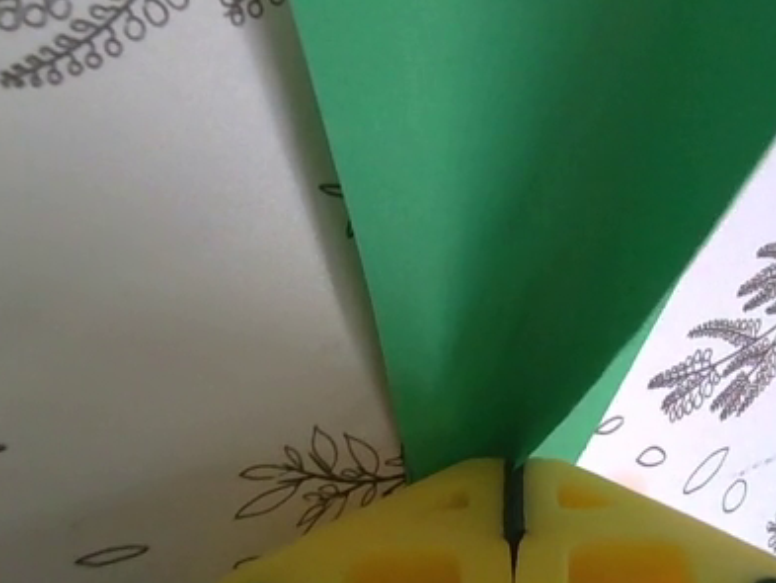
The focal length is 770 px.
Operator: To center the green sheet seen at (555, 76) on the gripper's axis, what sideways and vertical motion is required (centimetres)?
Robot: Right 0.5 cm; up 4.7 cm
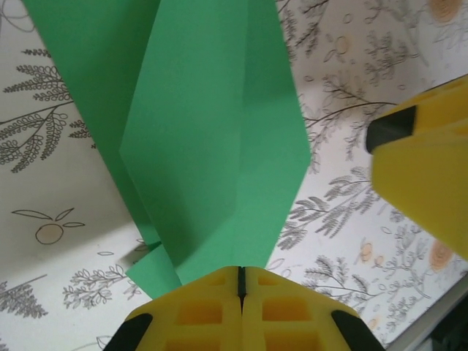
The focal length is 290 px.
Operator: To center the green sheet seen at (213, 145) on the gripper's axis, what sideways and vertical motion is required (centimetres)?
Robot: Left 1.1 cm; up 3.4 cm
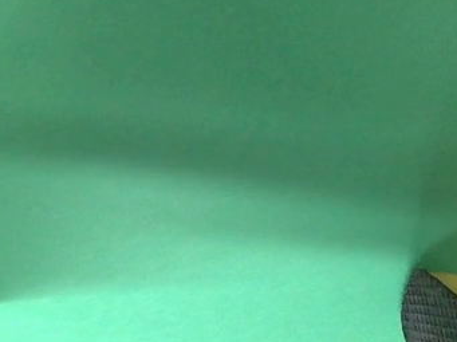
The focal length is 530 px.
Operator: To center the green paper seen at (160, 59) on the gripper's axis, what sideways and vertical motion is required (centimetres)?
Robot: Left 0.5 cm; up 4.4 cm
